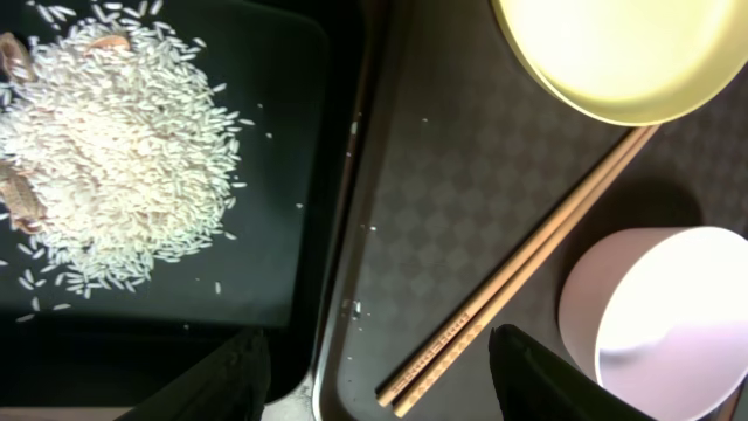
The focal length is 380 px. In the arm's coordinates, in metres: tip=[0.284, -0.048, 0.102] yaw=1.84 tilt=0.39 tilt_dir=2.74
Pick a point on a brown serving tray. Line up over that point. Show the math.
Brown serving tray: at (455, 152)
Going straight down, the gripper lands at: (327, 253)
Gap right in the picture ≈ 0.072 m
Gap up in the picture ≈ 0.049 m
Picture right, in the arm's axes = (cos(yaw), sin(yaw)) = (cos(1.84), sin(1.84)) = (-0.266, 0.964)
Picture up, in the arm's axes = (-sin(yaw), cos(yaw)) = (-0.964, -0.266)
Move = gap right × picture right + gap up × picture up = 0.072 × (-0.266, 0.964) + 0.049 × (-0.964, -0.266) = (-0.066, 0.056) m
New position = tip + move = (0.284, -0.048) + (-0.066, 0.056) = (0.218, 0.008) m
Length of the move = √((-0.066)² + 0.056²) = 0.087 m
Lined up to begin with (within 0.02 m)? 0.087 ≥ 0.02, so no
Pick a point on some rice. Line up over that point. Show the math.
Rice: at (117, 152)
Going straight down, the gripper lands at: (327, 253)
Gap right in the picture ≈ -0.092 m
Gap up in the picture ≈ 0.047 m
Picture right, in the arm's axes = (cos(yaw), sin(yaw)) = (cos(1.84), sin(1.84)) = (-0.266, 0.964)
Picture up, in the arm's axes = (-sin(yaw), cos(yaw)) = (-0.964, -0.266)
Move = gap right × picture right + gap up × picture up = -0.092 × (-0.266, 0.964) + 0.047 × (-0.964, -0.266) = (-0.021, -0.101) m
New position = tip + move = (0.284, -0.048) + (-0.021, -0.101) = (0.263, -0.149) m
Length of the move = √((-0.021)² + (-0.101)²) = 0.103 m
Lined up to begin with (within 0.02 m)? 0.103 ≥ 0.02, so no
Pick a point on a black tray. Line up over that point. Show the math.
Black tray: at (286, 139)
Going straight down, the gripper lands at: (327, 253)
Gap right in the picture ≈ -0.017 m
Gap up in the picture ≈ 0.054 m
Picture right, in the arm's axes = (cos(yaw), sin(yaw)) = (cos(1.84), sin(1.84)) = (-0.266, 0.964)
Picture up, in the arm's axes = (-sin(yaw), cos(yaw)) = (-0.964, -0.266)
Move = gap right × picture right + gap up × picture up = -0.017 × (-0.266, 0.964) + 0.054 × (-0.964, -0.266) = (-0.048, -0.031) m
New position = tip + move = (0.284, -0.048) + (-0.048, -0.031) = (0.236, -0.079) m
Length of the move = √((-0.048)² + (-0.031)²) = 0.057 m
Lined up to begin with (within 0.02 m)? 0.057 ≥ 0.02, so no
